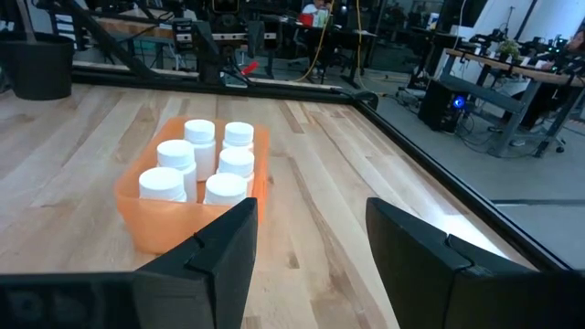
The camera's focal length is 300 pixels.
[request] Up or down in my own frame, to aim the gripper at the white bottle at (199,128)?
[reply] In gripper coordinates, pointing straight at the white bottle at (199,128) requires the gripper to move down.
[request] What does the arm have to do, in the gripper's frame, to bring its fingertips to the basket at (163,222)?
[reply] The fingertips will meet the basket at (163,222) after a gripper-frame move of 4.5 inches left, 2.8 inches down and 4.3 inches forward.
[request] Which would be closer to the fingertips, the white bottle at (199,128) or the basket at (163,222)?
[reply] Of the basket at (163,222) and the white bottle at (199,128), the fingertips are closer to the basket.
